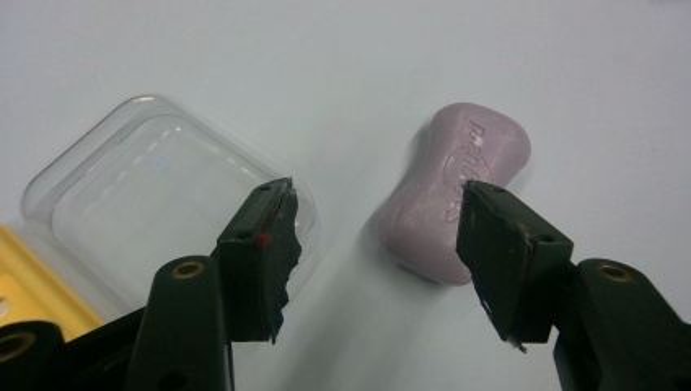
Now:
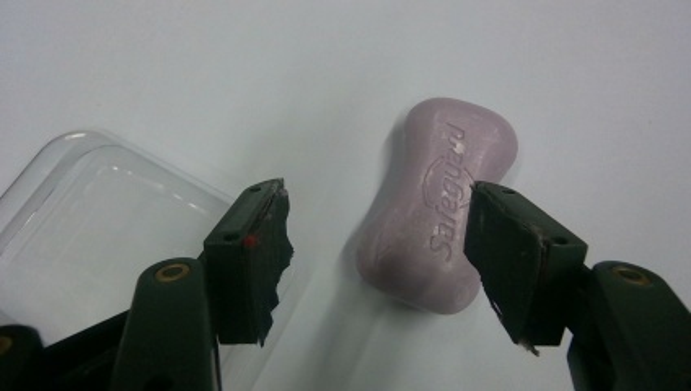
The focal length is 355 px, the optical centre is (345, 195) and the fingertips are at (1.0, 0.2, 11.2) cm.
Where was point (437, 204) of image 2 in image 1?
[455, 184]
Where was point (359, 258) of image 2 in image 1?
[380, 225]
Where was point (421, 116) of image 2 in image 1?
[447, 114]
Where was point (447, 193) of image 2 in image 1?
[464, 176]
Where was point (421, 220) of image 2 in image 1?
[439, 196]
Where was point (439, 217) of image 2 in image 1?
[455, 195]
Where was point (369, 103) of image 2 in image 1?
[402, 104]
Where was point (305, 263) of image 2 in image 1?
[329, 232]
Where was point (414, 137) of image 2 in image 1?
[440, 130]
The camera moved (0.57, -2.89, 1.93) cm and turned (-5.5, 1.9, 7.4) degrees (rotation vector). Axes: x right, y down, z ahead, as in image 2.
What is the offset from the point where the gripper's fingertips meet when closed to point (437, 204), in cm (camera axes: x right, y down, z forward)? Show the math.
In image 1: (455, 184)
Lens distortion: small
Corrected for the turn = (455, 184) rotated by (5.5, -1.9, -7.4) degrees = (439, 137)
Shift in y = 137 − 204 = -67 px
Pixels from centre = 137 − 195 = -58 px
Depth = (focal length × move down − pixels from centre × move ahead) / shift = (355 × (-2.89) − (-58) × 1.93) / (-67) = (-1025.95 − (-111.94)) / (-67) = -914.01 / (-67) = 13.6 cm
Right of the camera = (x − centre x) × depth / focal length = (437 − 345) × 13.6 / 355 = 3.5 cm
Down from the camera = (y − centre y) × depth / focal length = (204 − 195) × 13.6 / 355 = 0.3 cm
Offset = (right, down, depth) − fingertips = (3.5, 0.3, 13.6) − (1.0, 0.2, 11.2) = (2.5, 0.1, 2.4) cm
Is that point where the fingertips would close? no
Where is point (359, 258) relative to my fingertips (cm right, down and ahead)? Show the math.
In image 1: (380, 225)
Lens distortion: small
Corrected for the turn = (380, 225) rotated by (5.5, -1.9, -7.4) degrees = (369, 187)
Shift in y = 187 − 258 = -71 px
Pixels from centre = 187 − 195 = -8 px
Depth = (focal length × move down − pixels from centre × move ahead) / shift = (355 × (-2.89) − (-8) × 1.93) / (-71) = (-1025.95 − (-15.44)) / (-71) = -1010.51 / (-71) = 14.2 cm
Right of the camera = (x − centre x) × depth / focal length = (359 − 345) × 14.2 / 355 = 0.6 cm
Down from the camera = (y − centre y) × depth / focal length = (258 − 195) × 14.2 / 355 = 2.5 cm
Offset = (right, down, depth) − fingertips = (0.6, 2.5, 14.2) − (1.0, 0.2, 11.2) = (-0.4, 2.3, 3.0) cm
Is that point where the fingertips would close? no
